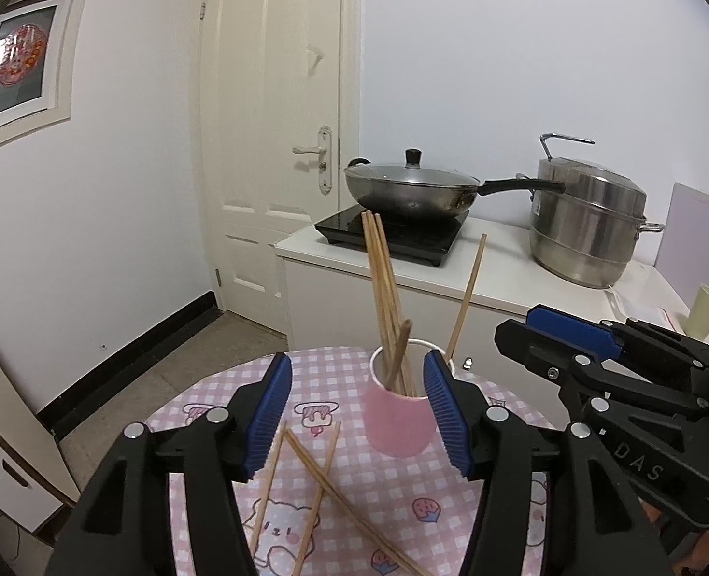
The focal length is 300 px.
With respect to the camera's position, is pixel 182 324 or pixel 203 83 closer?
pixel 203 83

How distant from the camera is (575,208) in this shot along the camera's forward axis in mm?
445

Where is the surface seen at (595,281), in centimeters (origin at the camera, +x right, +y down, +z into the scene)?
(49.5, -1.1, 46.6)

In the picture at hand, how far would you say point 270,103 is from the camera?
3.266 feet

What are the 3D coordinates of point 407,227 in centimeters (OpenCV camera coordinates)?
(11.1, -12.8, 61.5)

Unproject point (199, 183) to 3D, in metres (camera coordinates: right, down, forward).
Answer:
(-0.835, -0.558, 1.380)

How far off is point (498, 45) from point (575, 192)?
537 mm

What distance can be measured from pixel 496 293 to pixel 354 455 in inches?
13.48

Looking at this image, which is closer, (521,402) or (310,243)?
(521,402)

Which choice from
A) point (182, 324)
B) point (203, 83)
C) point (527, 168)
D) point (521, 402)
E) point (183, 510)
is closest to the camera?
point (183, 510)

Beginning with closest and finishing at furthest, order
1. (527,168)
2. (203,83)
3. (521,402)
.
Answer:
(521,402) < (527,168) < (203,83)

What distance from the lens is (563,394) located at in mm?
93

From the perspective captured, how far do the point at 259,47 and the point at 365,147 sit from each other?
26.62 inches

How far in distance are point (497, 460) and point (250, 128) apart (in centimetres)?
134.6

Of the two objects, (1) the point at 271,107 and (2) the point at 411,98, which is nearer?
(2) the point at 411,98

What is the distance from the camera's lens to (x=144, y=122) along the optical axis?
100.4cm

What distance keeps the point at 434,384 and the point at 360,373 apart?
0.306m

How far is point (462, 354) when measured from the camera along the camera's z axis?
52.4 cm

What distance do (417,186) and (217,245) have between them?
4.357 feet

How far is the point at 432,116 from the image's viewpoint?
0.777 m

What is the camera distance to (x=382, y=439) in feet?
0.918

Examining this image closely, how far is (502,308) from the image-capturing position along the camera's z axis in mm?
446

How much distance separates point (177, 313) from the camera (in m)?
1.514
